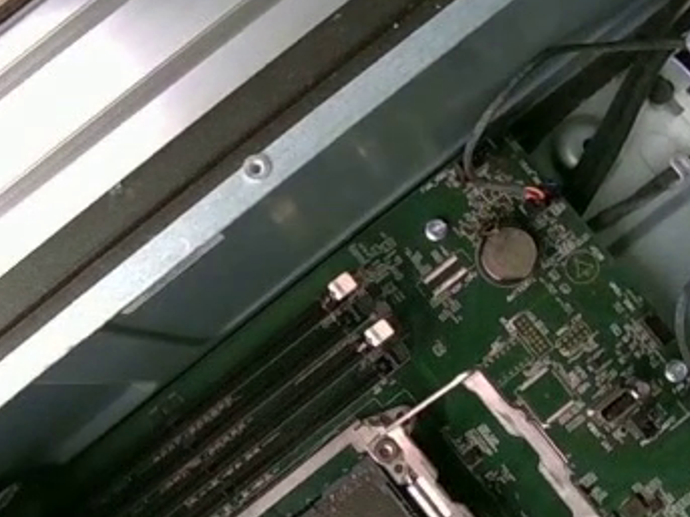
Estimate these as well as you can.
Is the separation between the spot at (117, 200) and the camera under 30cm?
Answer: yes
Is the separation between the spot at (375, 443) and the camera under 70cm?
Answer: yes
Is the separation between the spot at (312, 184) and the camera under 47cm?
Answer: yes
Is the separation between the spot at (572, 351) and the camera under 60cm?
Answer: yes
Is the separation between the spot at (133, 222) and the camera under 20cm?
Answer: yes
